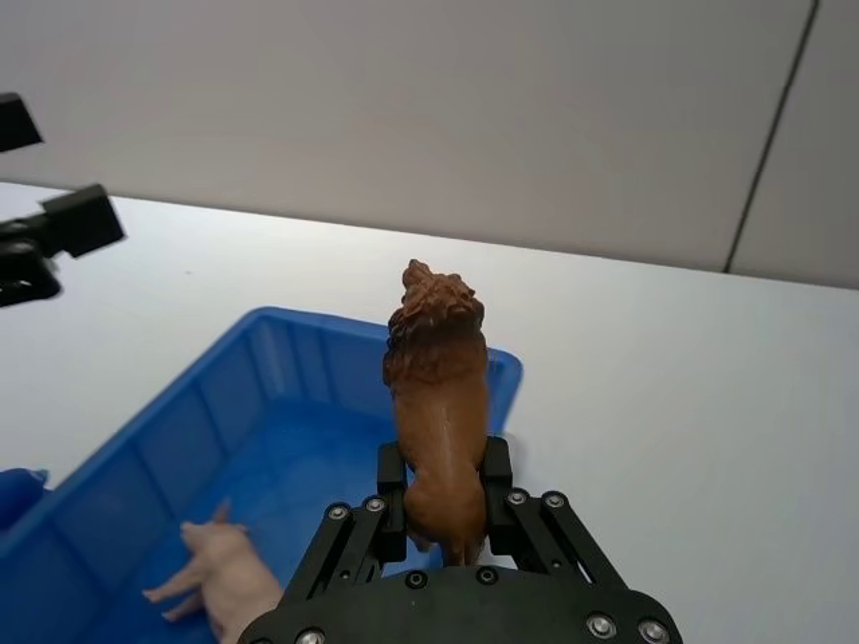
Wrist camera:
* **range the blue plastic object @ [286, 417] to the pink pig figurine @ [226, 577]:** 5.1 inches
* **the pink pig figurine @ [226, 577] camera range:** 9.6 inches
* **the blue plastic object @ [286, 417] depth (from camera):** 14.3 inches
